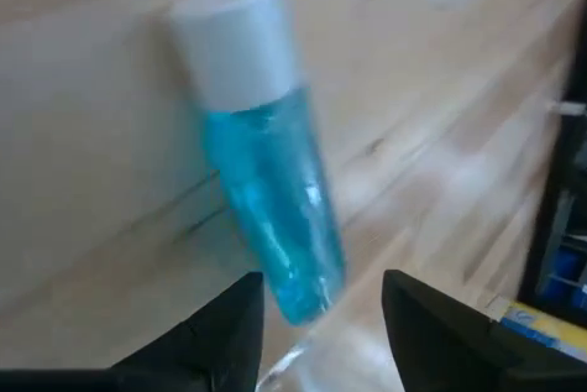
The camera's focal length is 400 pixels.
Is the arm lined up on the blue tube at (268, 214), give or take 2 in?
Yes.
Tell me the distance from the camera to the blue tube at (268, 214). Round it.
The blue tube at (268, 214) sits 4 in from the camera.
